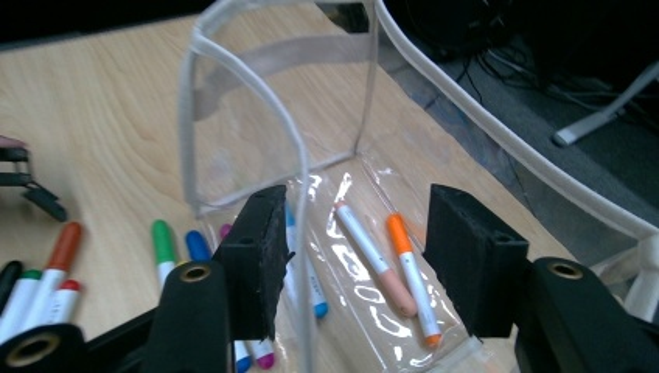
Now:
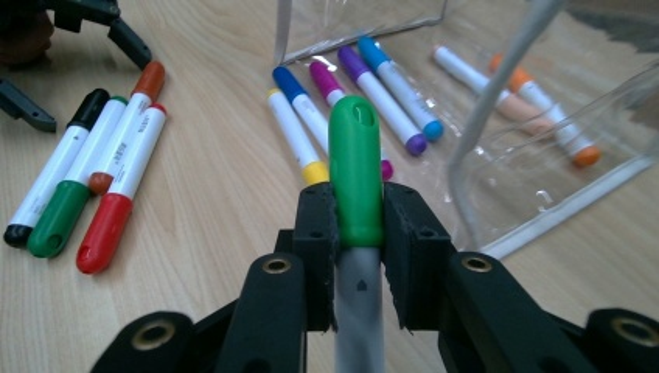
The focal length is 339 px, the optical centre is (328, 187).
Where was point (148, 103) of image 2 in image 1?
[61, 278]
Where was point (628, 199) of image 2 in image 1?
out of view
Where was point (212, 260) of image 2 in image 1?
out of view
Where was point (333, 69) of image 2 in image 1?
hidden
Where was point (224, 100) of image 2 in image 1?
[138, 263]
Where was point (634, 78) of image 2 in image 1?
hidden
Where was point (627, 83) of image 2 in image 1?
hidden
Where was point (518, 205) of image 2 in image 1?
out of view
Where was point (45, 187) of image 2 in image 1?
out of view
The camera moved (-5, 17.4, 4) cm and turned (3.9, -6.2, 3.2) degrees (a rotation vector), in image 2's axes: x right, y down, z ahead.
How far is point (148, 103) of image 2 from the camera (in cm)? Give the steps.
In image 1: (61, 278)
Lens distortion: small
Without the rotation = (61, 278) rotated by (-3.9, 6.2, -3.2) degrees = (117, 309)
Disparity in y = 309 - 103 = 206 px
Pixels from centre = 309 - 187 = 122 px
Depth = (focal length * move down - pixels from centre * move ahead) / disparity = (339 * 17.4 - 122 * 4) / 206 = (5898.6 - 488) / 206 = 5410.6 / 206 = 26.3 cm
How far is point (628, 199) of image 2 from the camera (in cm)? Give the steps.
In image 1: out of view, so can't triangulate
Estimated depth ~ 23.0 cm
